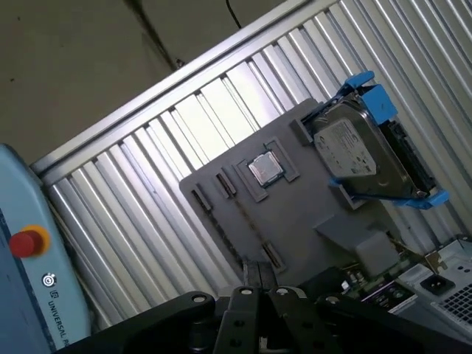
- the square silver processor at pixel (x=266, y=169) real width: 3 centimeters
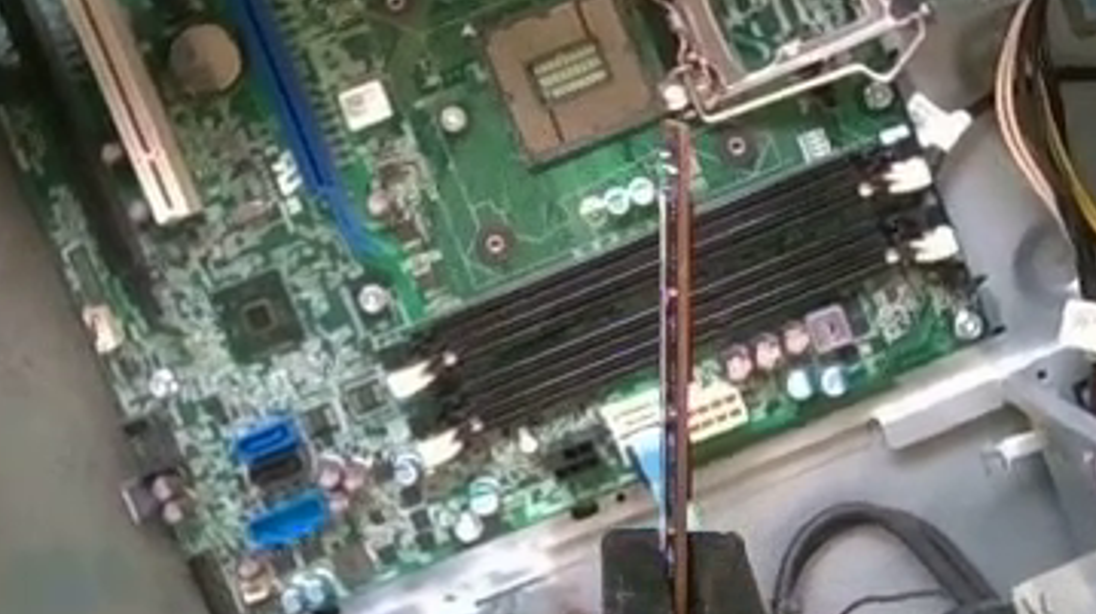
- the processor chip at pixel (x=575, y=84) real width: 4 centimeters
